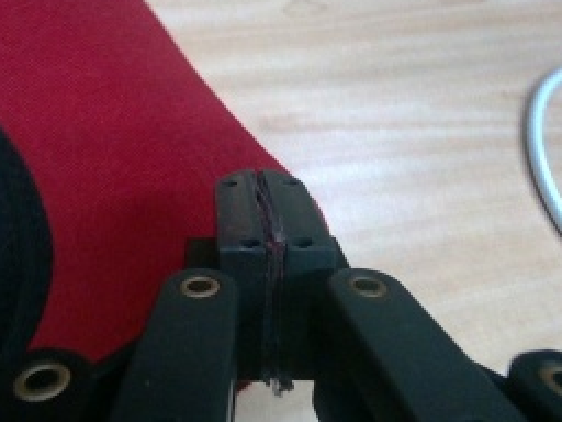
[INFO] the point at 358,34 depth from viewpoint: 213 millimetres
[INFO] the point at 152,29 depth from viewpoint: 174 millimetres
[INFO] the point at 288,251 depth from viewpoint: 82 millimetres
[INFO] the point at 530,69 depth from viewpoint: 239 millimetres
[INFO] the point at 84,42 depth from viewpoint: 160 millimetres
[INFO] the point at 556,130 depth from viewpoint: 225 millimetres
